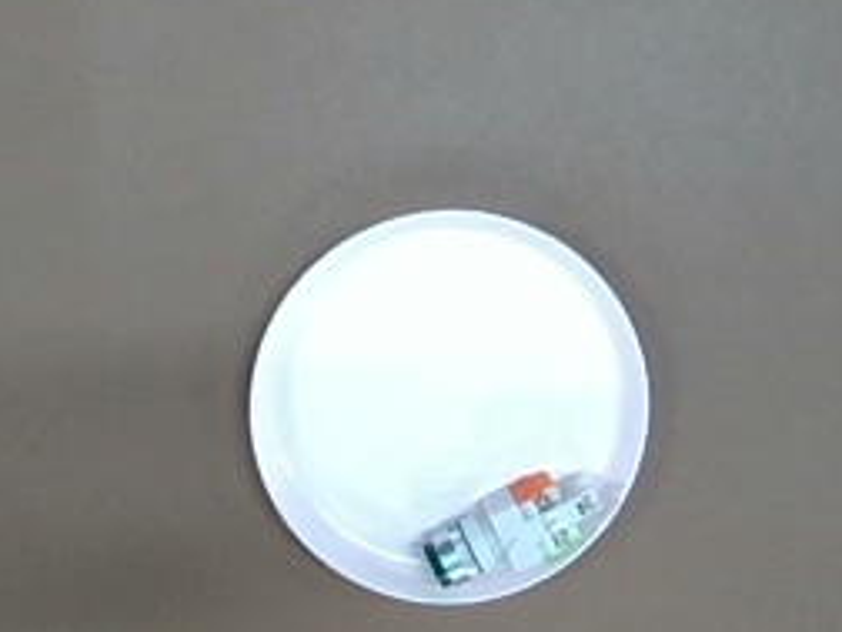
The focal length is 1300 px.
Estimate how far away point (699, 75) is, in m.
0.586
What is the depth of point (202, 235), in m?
0.603
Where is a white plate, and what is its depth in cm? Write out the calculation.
Location: (452, 356)
Endpoints: (252, 407), (646, 407)
Span in the image = 646 - 252 = 394 px
Real span ~ 18.2 cm
Depth = focal length * real span / span in the image = 1300 * 18.2 / 394 = 60.1 cm
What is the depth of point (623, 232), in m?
0.598
